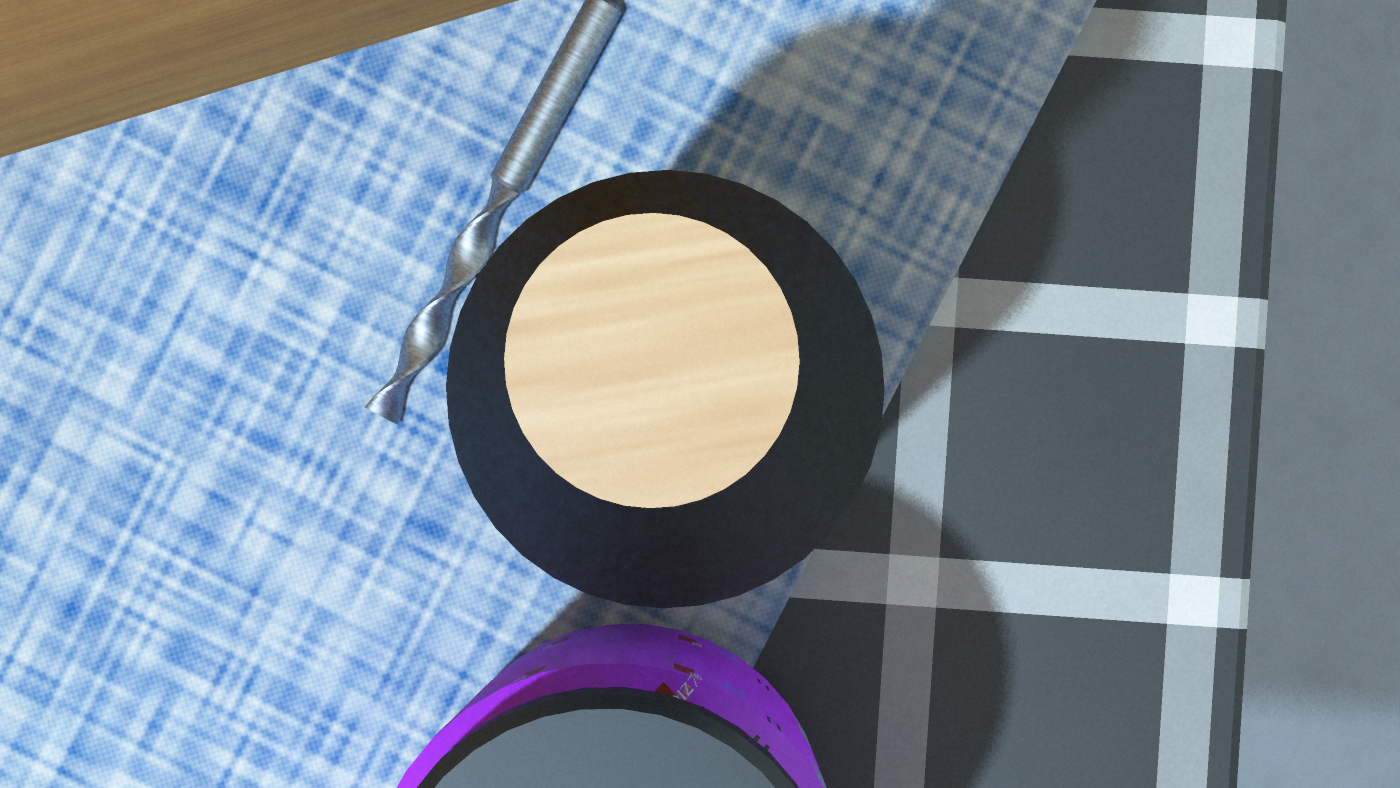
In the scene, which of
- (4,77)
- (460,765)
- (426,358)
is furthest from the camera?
(426,358)

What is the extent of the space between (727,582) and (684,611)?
0.145 metres

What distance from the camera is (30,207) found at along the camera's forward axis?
501mm

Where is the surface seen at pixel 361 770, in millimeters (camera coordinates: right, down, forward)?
(-64, 71, 497)

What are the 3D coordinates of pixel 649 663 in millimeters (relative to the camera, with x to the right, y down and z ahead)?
(-8, 41, 398)

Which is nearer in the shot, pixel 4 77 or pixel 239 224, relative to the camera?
pixel 4 77

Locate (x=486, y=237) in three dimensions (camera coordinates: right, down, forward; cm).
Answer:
(-4.0, -2.9, 49.6)

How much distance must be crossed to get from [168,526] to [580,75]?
11.5 cm

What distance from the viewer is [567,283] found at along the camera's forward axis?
0.881 ft

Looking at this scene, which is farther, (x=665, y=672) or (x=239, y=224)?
(x=239, y=224)

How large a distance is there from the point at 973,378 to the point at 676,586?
0.162 m

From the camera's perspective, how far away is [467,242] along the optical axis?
1.623 feet

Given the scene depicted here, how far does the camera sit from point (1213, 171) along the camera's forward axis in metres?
0.503

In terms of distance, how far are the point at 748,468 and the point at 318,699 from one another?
9.74 inches

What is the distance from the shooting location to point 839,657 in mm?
500

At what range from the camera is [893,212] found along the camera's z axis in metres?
0.500

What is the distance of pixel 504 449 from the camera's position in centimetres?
33.9

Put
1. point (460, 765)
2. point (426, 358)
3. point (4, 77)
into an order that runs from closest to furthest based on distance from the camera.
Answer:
point (460, 765), point (4, 77), point (426, 358)

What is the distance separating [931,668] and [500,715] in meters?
0.141

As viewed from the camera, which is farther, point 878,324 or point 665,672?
point 878,324

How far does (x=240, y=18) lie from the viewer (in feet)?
1.461

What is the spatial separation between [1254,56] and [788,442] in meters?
0.212

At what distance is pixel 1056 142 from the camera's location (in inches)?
19.79
